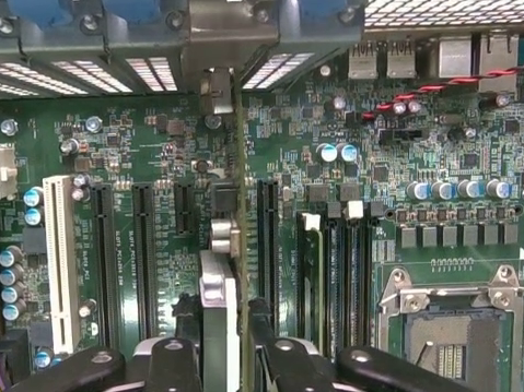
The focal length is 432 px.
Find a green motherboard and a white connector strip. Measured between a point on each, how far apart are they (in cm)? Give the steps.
Green motherboard: at (149, 158), depth ≈ 21.3 cm
White connector strip: at (59, 258), depth ≈ 20.6 cm
Difference in the image plane ≈ 6.4 cm
Depth difference = 21.3 − 20.6 = 0.7 cm
Straight-line distance = √(difference in the image plane² + depth difference²) = √(6.4² + 0.7²) = 6.4 cm
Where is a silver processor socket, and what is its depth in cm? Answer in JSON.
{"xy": [451, 330], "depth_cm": 22.1}
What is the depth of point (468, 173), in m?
0.22
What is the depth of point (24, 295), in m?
0.22
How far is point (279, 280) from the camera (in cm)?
21.8
